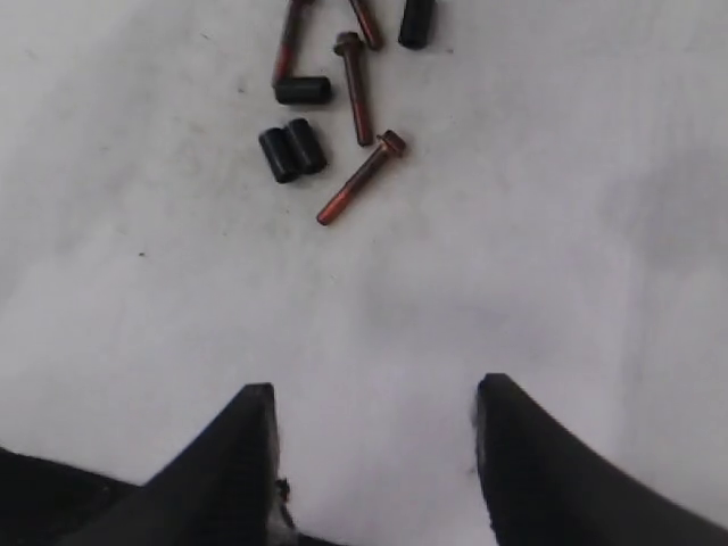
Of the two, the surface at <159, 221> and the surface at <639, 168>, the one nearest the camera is the surface at <639, 168>.
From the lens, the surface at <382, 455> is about 32.4 centimeters away.
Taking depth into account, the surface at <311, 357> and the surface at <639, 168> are 21.1 centimeters apart.
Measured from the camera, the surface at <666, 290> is 28.5 centimeters away.
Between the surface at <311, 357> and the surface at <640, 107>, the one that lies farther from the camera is the surface at <311, 357>.
